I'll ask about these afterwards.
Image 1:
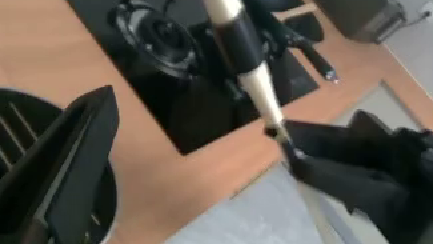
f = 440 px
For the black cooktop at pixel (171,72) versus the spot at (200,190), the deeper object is the black cooktop at pixel (171,72).
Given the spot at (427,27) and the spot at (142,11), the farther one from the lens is the spot at (427,27).
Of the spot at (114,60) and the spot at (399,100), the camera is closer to the spot at (114,60).
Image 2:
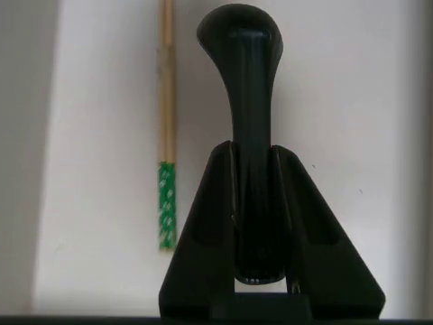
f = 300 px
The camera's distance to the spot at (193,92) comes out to 0.26 metres.
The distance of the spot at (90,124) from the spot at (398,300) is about 0.30 metres.
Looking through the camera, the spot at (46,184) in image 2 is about 0.26 metres away.
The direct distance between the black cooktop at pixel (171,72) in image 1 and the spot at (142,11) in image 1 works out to 0.15 metres.
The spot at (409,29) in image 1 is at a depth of 2.07 metres.
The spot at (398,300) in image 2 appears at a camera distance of 0.24 metres.
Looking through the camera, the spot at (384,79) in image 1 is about 1.83 metres away.
